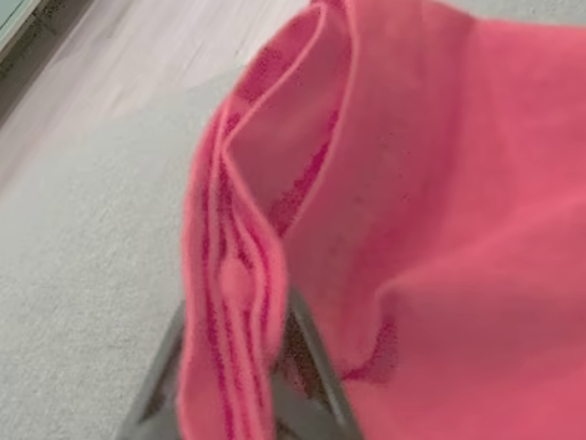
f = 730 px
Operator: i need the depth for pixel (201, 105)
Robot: 0.433 meters
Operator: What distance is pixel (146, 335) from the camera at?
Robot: 0.282 meters
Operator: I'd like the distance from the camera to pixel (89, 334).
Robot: 0.311 meters
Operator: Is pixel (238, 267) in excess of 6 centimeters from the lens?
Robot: yes
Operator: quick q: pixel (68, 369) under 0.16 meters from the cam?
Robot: no
